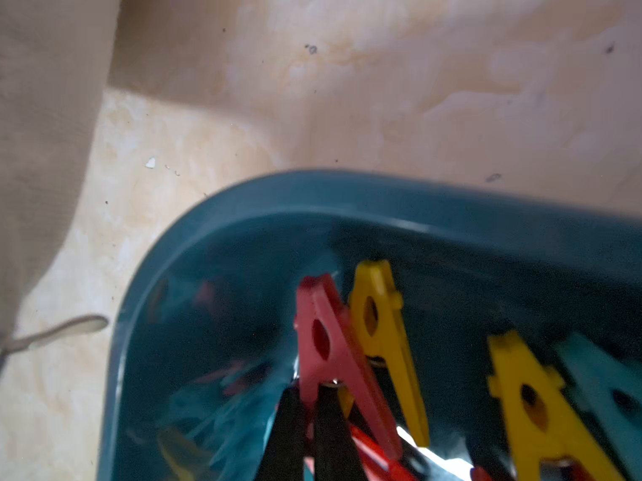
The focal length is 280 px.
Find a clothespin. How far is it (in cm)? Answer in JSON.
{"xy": [318, 345], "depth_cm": 8.1}
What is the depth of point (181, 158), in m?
0.140
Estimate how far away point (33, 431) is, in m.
0.237
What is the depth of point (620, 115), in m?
0.072
